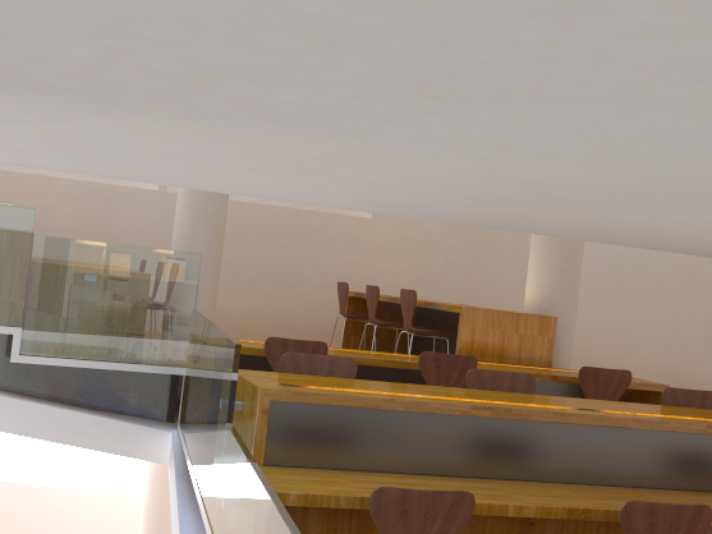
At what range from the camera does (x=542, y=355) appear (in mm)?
8353

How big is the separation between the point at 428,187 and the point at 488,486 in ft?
9.79

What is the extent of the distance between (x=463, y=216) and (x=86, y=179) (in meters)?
9.21

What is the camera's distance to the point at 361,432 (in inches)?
185

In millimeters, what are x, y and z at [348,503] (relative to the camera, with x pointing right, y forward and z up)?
(-27, 4129, -864)

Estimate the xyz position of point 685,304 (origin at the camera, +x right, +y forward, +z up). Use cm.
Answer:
(292, 994, -33)

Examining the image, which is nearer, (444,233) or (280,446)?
(280,446)

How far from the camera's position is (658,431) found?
5.08 meters

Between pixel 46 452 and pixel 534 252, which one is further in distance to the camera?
pixel 46 452

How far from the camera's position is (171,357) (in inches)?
299

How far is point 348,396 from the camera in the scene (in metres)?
4.67

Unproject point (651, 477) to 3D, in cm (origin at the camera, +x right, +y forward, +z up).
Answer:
(133, 507, -95)

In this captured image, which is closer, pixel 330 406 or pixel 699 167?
pixel 699 167

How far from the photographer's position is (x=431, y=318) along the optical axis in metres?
10.9

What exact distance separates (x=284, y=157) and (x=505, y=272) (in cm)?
1066

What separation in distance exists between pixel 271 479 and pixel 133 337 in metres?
3.44

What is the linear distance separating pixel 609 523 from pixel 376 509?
5.02 ft

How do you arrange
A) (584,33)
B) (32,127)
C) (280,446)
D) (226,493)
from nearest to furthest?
(584,33) < (32,127) < (226,493) < (280,446)

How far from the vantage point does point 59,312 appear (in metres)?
7.34

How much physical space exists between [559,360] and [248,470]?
5.56 meters

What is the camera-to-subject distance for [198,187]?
8.31 feet

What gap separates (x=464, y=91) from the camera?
0.97 meters

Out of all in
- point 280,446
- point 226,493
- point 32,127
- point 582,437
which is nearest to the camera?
point 32,127
